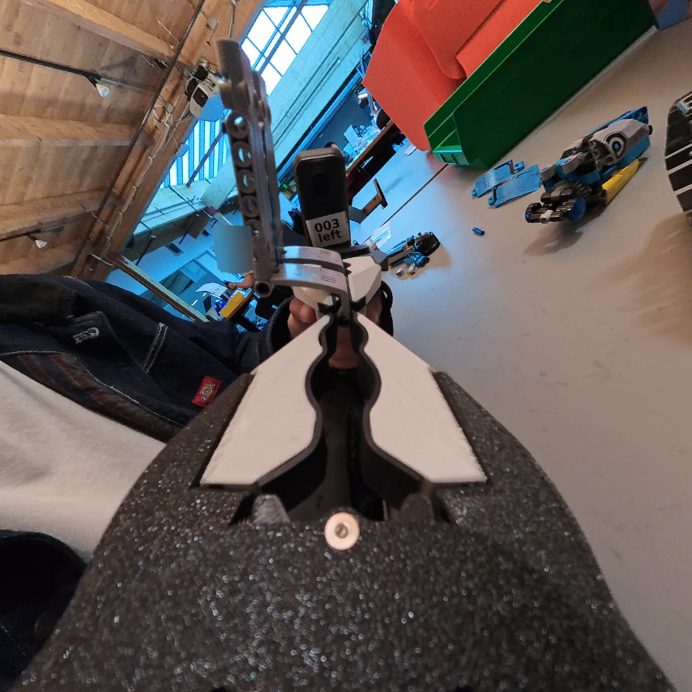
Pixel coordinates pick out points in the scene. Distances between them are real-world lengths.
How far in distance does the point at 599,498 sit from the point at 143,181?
616.8 cm

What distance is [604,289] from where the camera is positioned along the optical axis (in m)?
0.18

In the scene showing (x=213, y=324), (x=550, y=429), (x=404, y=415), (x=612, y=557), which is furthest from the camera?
(x=213, y=324)

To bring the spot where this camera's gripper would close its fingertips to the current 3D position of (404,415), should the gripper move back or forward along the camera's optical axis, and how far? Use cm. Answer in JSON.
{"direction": "back", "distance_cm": 7.3}

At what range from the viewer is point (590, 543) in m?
0.12

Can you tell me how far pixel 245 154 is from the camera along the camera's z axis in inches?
4.13

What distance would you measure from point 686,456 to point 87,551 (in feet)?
1.26

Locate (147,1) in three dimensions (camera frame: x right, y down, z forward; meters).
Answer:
(-2.147, -3.715, 3.135)

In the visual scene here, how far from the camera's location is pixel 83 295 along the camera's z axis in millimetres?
334

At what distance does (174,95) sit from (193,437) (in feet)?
19.31

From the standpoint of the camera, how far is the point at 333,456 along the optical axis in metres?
0.24

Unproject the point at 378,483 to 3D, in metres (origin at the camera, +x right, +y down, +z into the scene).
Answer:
(0.008, 0.034, 0.073)

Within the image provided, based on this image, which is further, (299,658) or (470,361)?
(470,361)

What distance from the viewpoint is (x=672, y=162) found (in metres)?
0.17

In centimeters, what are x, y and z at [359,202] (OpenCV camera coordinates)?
(6.7, -69.7, 140.6)

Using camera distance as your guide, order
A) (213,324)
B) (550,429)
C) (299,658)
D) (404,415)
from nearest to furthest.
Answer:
1. (299,658)
2. (404,415)
3. (550,429)
4. (213,324)

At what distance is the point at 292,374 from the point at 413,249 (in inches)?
15.90

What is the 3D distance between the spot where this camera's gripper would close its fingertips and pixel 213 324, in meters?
0.36

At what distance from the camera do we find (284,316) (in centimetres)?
37.6

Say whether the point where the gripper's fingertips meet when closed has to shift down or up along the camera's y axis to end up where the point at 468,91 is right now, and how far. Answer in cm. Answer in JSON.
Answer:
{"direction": "up", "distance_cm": 47.3}

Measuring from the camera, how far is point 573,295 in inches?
7.83

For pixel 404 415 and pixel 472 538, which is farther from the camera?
pixel 404 415

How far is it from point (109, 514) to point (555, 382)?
0.37 meters

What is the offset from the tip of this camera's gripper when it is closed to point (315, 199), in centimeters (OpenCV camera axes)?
(-2.7, -11.9, 11.2)

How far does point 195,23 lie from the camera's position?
366.2 cm

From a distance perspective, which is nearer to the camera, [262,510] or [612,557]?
[262,510]

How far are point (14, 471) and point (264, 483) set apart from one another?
319mm
